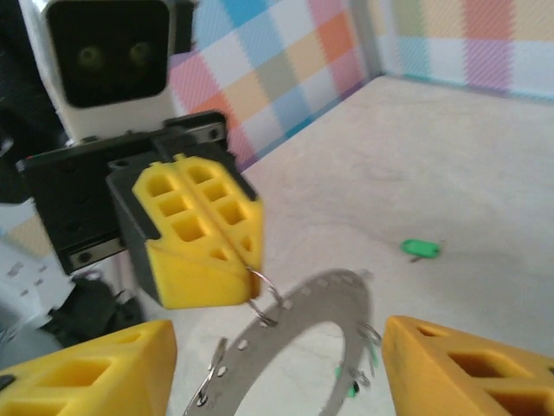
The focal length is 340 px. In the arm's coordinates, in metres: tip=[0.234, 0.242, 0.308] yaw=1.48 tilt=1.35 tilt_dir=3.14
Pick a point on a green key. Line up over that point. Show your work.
Green key: at (421, 250)
Going straight down, the gripper lands: below the image
Error right in the image ≈ 0.085 m
Error up in the image ≈ 0.253 m
Image right, in the arm's axes = (cos(yaw), sin(yaw)) = (cos(1.48), sin(1.48)) = (0.091, 0.996)
Image up, in the arm's axes = (-sin(yaw), cos(yaw)) = (-0.996, 0.091)
Move = error right × image right + error up × image up = 0.085 × (0.091, 0.996) + 0.253 × (-0.996, 0.091) = (-0.244, 0.108) m
Goal = tip + move = (0.234, 0.242) + (-0.244, 0.108) = (-0.010, 0.350) m
Length of the move = √((-0.244)² + 0.108²) = 0.267 m
Lined up before the move (within 0.02 m)? 0.267 ≥ 0.02, so no
